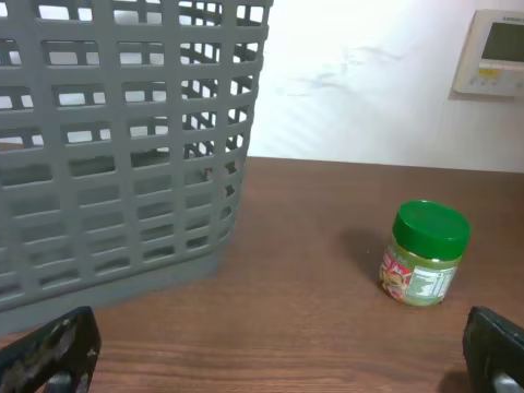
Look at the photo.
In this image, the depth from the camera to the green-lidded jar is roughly 30.9 cm.
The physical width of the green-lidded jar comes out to 6.1 cm.
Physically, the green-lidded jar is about 10.1 cm in length.
